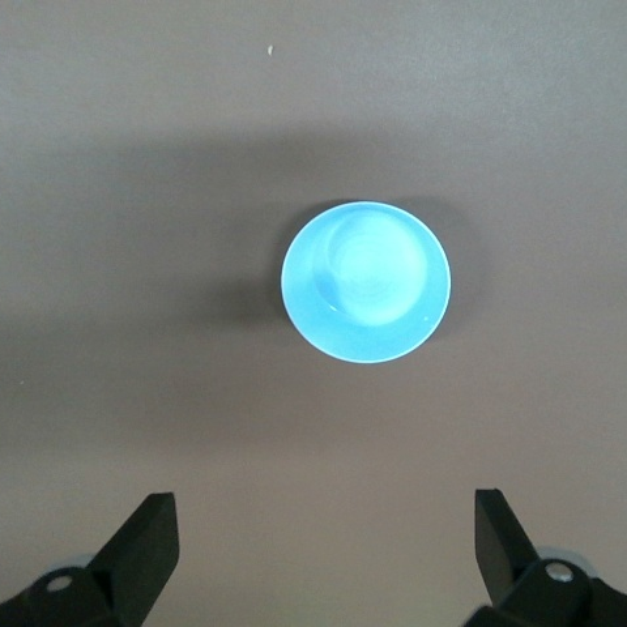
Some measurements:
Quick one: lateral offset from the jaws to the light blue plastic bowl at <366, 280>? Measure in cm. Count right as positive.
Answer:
+1.8
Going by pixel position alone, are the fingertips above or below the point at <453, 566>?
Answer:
Above
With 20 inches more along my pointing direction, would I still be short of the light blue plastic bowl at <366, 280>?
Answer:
No
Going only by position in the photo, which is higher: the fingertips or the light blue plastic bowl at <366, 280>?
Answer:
The light blue plastic bowl at <366, 280>
